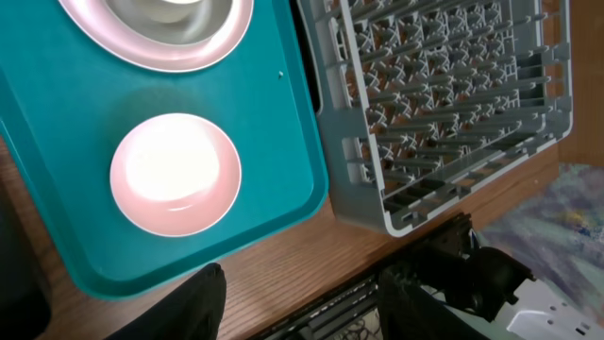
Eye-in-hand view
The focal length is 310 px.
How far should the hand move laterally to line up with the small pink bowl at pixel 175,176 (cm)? Roughly 13.9 cm to the left for the small pink bowl at pixel 175,176.
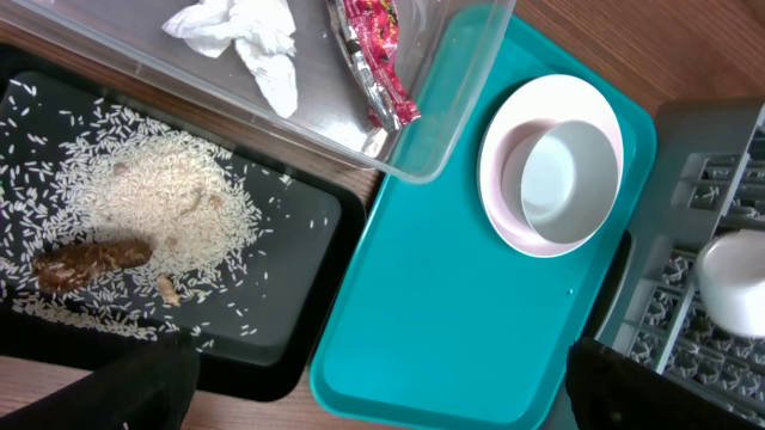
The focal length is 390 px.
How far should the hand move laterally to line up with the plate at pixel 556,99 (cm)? Roughly 17.7 cm to the right for the plate at pixel 556,99.
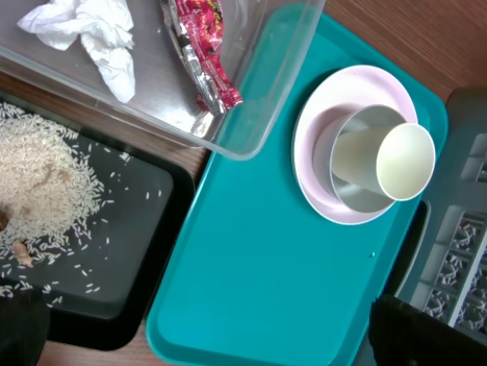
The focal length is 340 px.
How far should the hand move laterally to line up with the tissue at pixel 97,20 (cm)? Roughly 8.2 cm to the left for the tissue at pixel 97,20.
